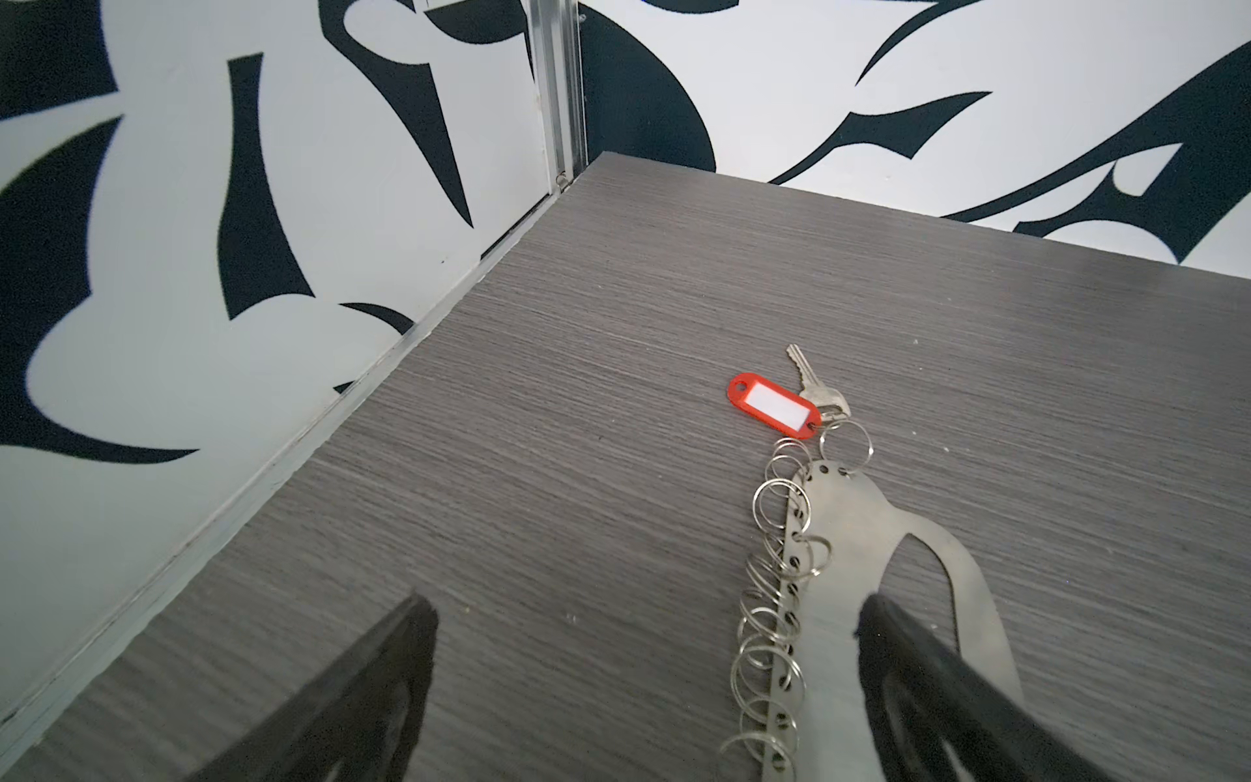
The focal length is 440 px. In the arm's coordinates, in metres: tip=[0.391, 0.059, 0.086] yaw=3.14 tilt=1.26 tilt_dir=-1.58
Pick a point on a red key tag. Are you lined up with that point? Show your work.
Red key tag: at (758, 397)
Where the gripper would land if lowered vertically: (630, 706)
Offset right in the picture ≈ 0.067 m
Offset up in the picture ≈ 0.124 m
Picture right, in the arm's axes = (cos(yaw), sin(yaw)) = (cos(3.14), sin(3.14)) = (-1.000, 0.002)
Picture up, in the arm's axes = (-sin(yaw), cos(yaw)) = (-0.002, -1.000)
Move = offset right · picture right + offset up · picture up = 0.067 · (-1.000, 0.002) + 0.124 · (-0.002, -1.000) = (-0.067, -0.124) m
New position = tip + move = (0.391, 0.059) + (-0.067, -0.124) = (0.324, -0.065) m
Length of the move = √((-0.067)² + (-0.124)²) = 0.141 m
Lined up (within 0.02 m)? 0.141 ≥ 0.02, so no
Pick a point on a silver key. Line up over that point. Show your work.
Silver key: at (827, 400)
Where the gripper would land if lowered vertically: (630, 706)
Offset right in the picture ≈ 0.105 m
Offset up in the picture ≈ 0.125 m
Picture right, in the arm's axes = (cos(yaw), sin(yaw)) = (cos(3.14), sin(3.14)) = (-1.000, 0.002)
Picture up, in the arm's axes = (-sin(yaw), cos(yaw)) = (-0.002, -1.000)
Move = offset right · picture right + offset up · picture up = 0.105 · (-1.000, 0.002) + 0.125 · (-0.002, -1.000) = (-0.105, -0.125) m
New position = tip + move = (0.391, 0.059) + (-0.105, -0.125) = (0.286, -0.066) m
Length of the move = √((-0.105)² + (-0.125)²) = 0.163 m
Already lined up (within 0.02 m)? 0.163 ≥ 0.02, so no
